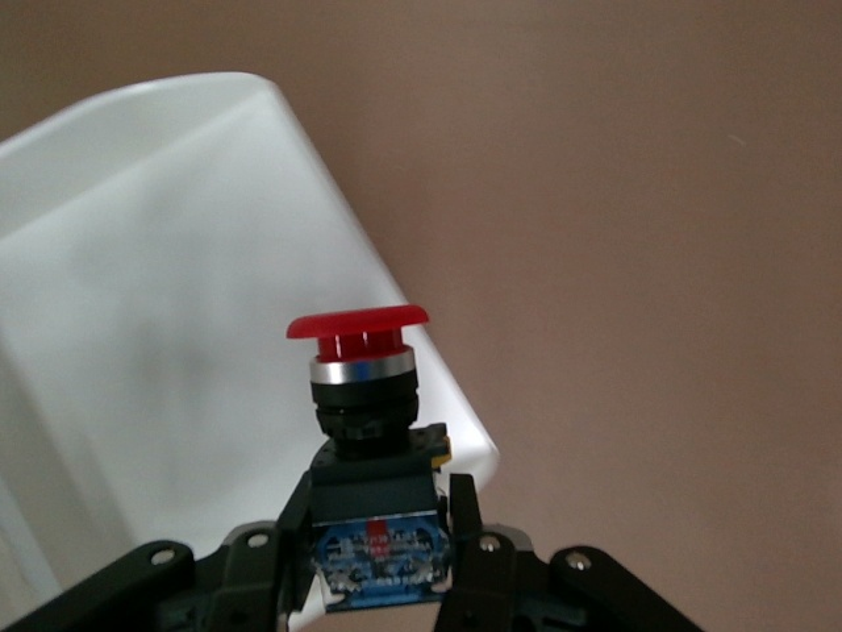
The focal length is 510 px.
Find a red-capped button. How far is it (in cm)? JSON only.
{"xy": [358, 335], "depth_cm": 13.9}
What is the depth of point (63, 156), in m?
0.279
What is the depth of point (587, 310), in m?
0.437
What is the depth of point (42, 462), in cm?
28.3
